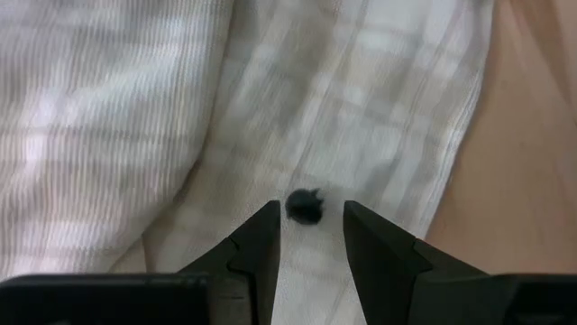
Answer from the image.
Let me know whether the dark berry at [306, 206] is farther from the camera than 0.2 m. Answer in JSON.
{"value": false}
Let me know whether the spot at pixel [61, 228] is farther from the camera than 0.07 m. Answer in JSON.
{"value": true}
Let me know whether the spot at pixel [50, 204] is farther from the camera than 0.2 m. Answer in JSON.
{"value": false}
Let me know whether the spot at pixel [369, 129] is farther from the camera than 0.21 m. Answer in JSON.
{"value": false}
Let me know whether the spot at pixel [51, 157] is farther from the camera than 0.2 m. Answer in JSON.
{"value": false}
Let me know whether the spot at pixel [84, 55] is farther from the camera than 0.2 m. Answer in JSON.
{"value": false}
